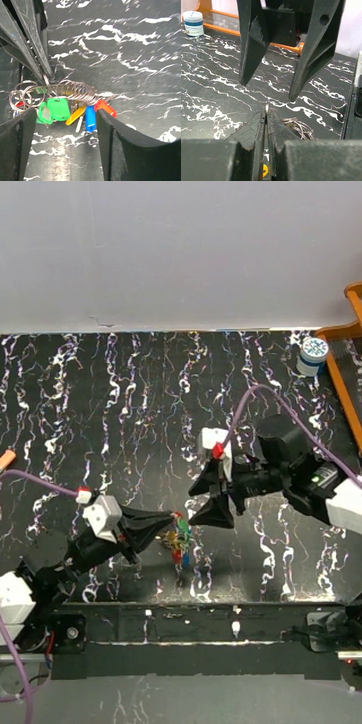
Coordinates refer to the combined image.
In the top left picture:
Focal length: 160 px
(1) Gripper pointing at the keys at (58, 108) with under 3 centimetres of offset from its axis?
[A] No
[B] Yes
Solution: B
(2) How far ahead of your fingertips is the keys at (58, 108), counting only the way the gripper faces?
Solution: 0.014 metres
